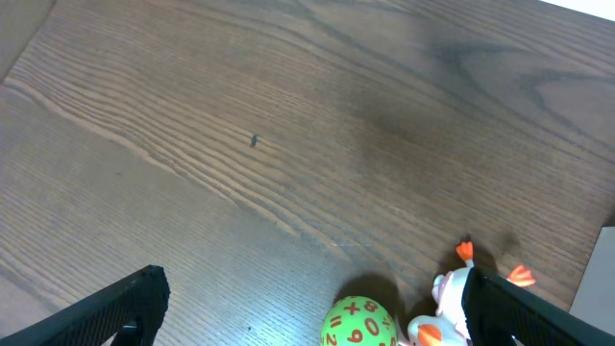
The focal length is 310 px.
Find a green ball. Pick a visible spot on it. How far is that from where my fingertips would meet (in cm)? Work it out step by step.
Where the fingertips would meet: pixel (306, 284), depth: about 9.5 cm
Green ball: pixel (357, 325), depth: about 25.1 cm
Forward = object depth - fingertip depth = 25.1 - 9.5 = 15.6 cm
Right of the fingertips: about 4.0 cm
Down from the fingertips: about 8.9 cm
Straight-line distance = sqrt(forward^2 + right^2 + down^2) = sqrt(15.6^2 + 4.0^2 + 8.9^2) = 18.4 cm
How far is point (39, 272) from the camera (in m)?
0.356
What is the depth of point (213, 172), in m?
0.355
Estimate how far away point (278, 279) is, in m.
0.322
